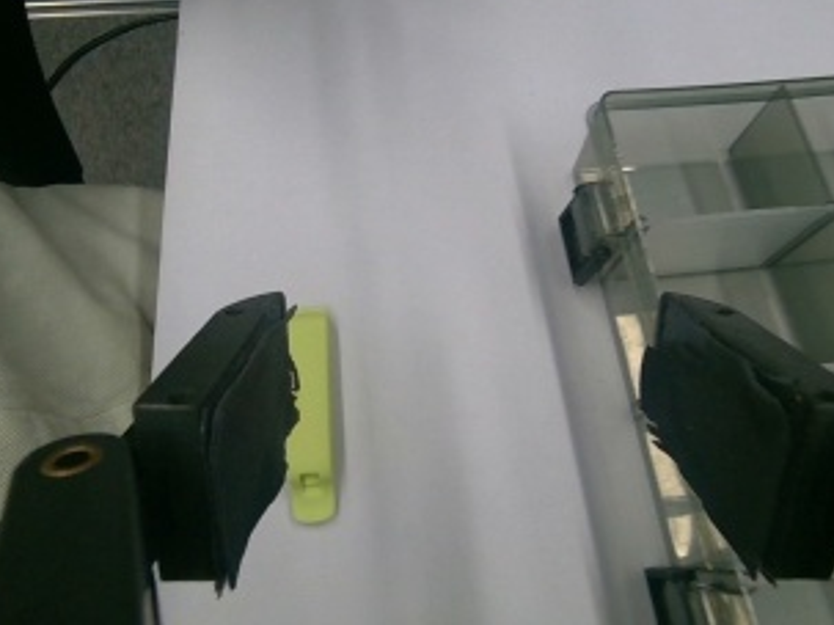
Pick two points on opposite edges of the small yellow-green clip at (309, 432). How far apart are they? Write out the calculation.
True size ~ 6.6 cm
Edges: (307, 309), (312, 521)
Size in the image = sqrt((312 - 307)**2 + (521 - 309)**2) = 212 px
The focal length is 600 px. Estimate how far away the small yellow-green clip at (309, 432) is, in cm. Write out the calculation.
Depth = focal length * true size / size in the image = 600 * 6.6 / 212 = 18.7 cm
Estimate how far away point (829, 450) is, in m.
0.061
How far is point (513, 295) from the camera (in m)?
0.211
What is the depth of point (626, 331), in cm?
19.8
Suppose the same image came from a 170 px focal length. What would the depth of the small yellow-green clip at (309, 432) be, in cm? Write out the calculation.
Depth = focal length * true size / size in the image = 170 * 6.6 / 212 = 5.3 cm
